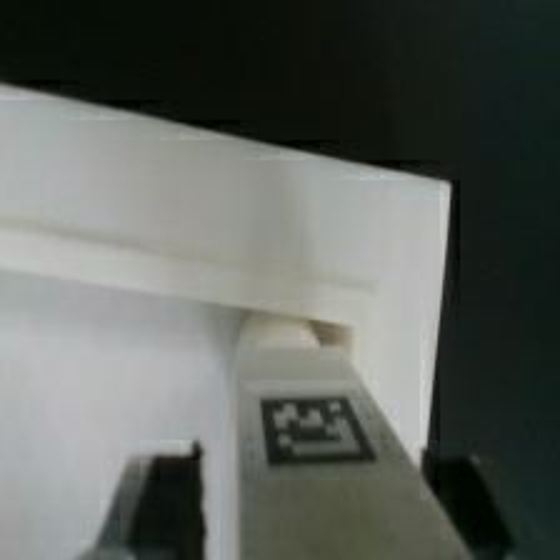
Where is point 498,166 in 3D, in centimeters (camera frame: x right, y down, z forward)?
(8.1, -2.3, 14.9)

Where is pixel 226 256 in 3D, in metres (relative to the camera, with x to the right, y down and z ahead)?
(-0.017, -0.003, 0.114)

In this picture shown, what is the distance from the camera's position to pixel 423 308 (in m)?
0.122

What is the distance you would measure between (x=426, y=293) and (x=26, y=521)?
145mm

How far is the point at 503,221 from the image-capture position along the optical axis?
152 mm

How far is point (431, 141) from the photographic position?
0.145 meters

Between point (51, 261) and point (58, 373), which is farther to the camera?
point (58, 373)

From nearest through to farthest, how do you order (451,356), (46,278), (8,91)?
(8,91) < (46,278) < (451,356)

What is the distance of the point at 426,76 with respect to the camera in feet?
0.468

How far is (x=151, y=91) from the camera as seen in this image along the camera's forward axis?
5.19 inches

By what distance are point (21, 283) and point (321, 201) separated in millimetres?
101

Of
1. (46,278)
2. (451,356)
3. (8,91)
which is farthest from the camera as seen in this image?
(451,356)

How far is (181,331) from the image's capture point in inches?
5.53

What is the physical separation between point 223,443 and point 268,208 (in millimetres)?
59

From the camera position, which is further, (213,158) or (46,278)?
(46,278)

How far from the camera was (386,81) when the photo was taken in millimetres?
141

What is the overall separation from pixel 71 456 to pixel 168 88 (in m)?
0.081

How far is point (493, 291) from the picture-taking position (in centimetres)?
15.4

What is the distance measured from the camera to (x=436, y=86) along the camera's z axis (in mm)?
143

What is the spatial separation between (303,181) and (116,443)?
8.7cm

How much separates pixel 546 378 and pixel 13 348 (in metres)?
0.201

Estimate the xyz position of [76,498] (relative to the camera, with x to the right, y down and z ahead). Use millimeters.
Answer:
(-75, 45, 142)

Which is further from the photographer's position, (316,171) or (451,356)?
(451,356)
